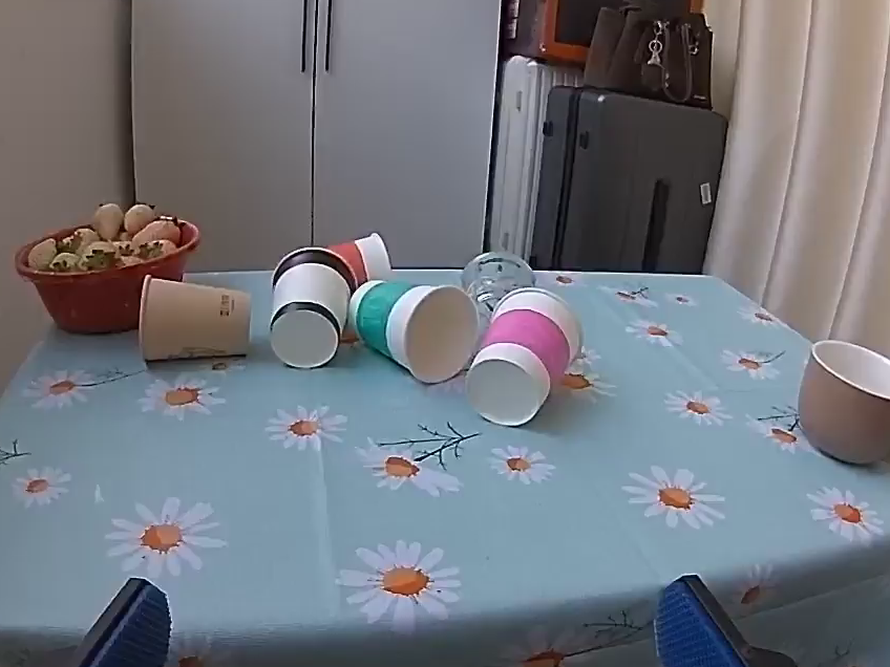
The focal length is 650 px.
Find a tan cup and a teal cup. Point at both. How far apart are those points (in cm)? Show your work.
Tan cup: at (194, 320), depth ≈ 48.3 cm
Teal cup: at (415, 328), depth ≈ 47.1 cm
Gap across the image ≈ 17.2 cm
Depth gap = 48.3 − 47.1 = 1.2 cm
Straight-line distance = √(gap across the image² + depth gap²) = √(17.2² + 1.2²) = 17.2 cm
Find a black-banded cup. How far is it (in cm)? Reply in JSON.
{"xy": [310, 307], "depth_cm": 48.5}
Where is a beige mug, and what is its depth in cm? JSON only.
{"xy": [866, 402], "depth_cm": 38.5}
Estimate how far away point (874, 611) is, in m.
0.394
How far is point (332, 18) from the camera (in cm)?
149.9
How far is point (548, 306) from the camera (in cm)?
47.1
